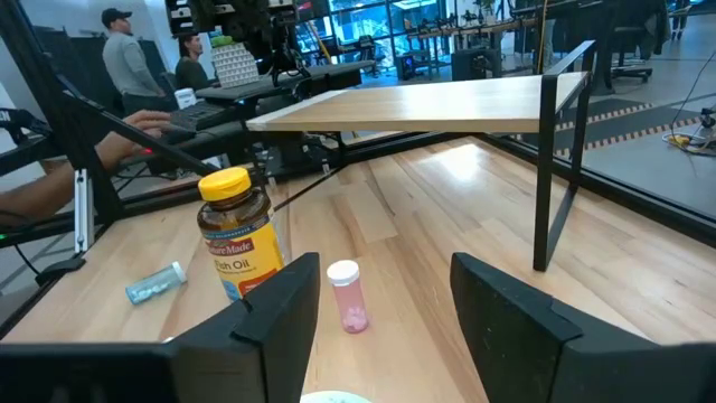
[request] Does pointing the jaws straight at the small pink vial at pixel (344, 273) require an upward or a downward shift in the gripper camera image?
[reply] Looks like down.
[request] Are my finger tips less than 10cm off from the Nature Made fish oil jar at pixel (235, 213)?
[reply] no
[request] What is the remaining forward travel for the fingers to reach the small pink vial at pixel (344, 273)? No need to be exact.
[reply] I'd say 16cm.
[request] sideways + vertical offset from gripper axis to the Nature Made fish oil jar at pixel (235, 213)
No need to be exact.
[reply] You'd move 12cm to the left and 6cm down.
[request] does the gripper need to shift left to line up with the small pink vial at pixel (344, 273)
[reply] yes
